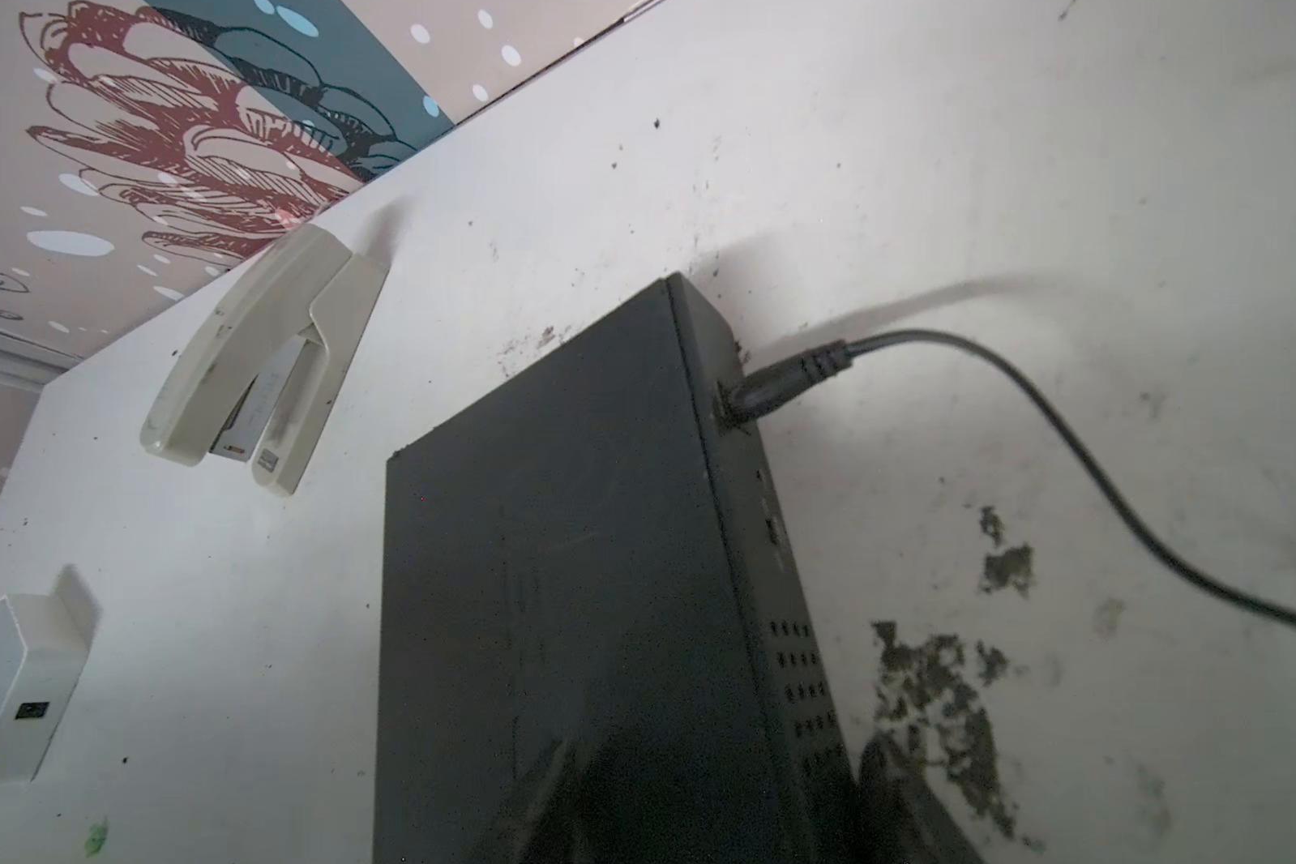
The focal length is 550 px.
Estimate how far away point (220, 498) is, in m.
0.268
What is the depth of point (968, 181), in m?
0.119
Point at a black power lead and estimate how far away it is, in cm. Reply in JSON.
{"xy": [776, 383], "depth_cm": 11.0}
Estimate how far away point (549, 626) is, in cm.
10.4
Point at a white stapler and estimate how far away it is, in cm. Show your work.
Pixel: (306, 292)
Endpoints: (220, 454), (322, 228)
Size in the image = √((322 - 220)² + (454 - 228)²) = 248 px
Physical size ≈ 9.3 cm
Depth = focal length × physical size / size in the image = 550 × 9.3 / 248 = 20.6 cm
